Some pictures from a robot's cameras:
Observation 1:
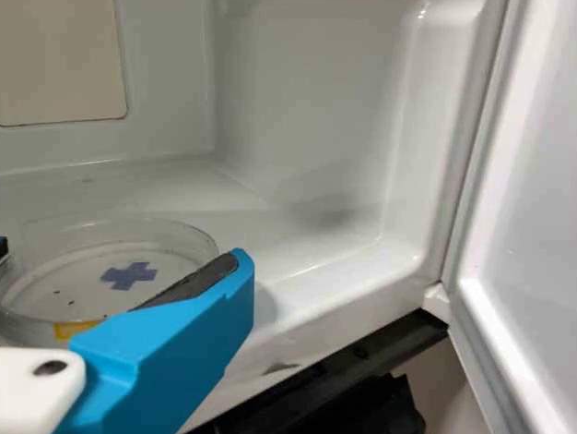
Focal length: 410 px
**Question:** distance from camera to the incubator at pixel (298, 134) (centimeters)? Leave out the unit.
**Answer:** 32.0

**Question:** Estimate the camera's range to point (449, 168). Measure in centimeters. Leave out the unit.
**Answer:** 22.5

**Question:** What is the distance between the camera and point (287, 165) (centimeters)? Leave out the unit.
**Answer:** 33.7

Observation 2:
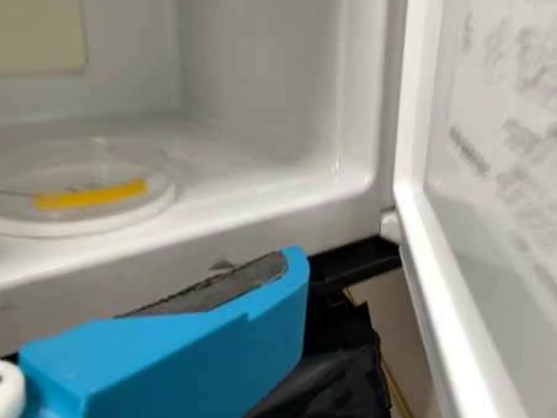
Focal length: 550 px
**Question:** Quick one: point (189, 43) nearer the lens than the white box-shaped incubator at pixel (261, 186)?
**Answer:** no

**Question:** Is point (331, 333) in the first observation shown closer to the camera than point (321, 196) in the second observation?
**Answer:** yes

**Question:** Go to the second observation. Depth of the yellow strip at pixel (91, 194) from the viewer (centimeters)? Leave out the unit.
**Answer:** 30.5

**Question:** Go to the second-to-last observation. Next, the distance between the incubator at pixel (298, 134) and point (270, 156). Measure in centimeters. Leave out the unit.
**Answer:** 4.4

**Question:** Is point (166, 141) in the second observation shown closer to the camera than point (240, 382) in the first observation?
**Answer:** no

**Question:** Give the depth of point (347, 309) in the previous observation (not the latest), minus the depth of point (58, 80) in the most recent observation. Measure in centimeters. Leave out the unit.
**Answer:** -26.0

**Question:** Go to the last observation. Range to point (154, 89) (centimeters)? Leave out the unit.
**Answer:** 51.1

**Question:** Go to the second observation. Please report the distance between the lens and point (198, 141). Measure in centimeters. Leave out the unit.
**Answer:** 43.4

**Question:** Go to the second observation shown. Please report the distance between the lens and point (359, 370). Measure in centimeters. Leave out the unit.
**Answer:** 29.6

